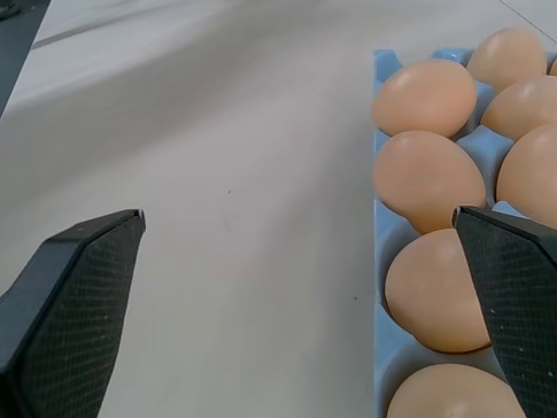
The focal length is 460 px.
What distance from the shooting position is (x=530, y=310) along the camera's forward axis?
0.247ft

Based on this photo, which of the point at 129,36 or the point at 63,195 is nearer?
the point at 63,195

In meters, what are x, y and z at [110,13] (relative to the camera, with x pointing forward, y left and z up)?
(0.418, 0.159, 0.186)

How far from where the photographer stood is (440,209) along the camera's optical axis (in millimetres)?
183

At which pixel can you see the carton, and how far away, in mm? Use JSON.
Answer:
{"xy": [387, 372], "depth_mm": 145}

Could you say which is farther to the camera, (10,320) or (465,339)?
(465,339)

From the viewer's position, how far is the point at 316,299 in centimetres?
19.9

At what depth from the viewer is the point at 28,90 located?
331 millimetres

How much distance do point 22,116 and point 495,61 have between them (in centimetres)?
30.5

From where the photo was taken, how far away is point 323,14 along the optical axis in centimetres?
39.3

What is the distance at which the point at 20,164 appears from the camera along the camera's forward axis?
27.4 cm

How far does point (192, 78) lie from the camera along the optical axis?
1.077 ft

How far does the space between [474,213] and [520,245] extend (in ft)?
0.067

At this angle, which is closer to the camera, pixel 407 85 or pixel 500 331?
pixel 500 331

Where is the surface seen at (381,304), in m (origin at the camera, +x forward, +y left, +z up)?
(0.170, -0.038, -0.036)

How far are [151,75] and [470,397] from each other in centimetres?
29.8

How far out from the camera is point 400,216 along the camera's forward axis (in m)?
0.182

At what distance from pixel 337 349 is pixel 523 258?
11.7cm
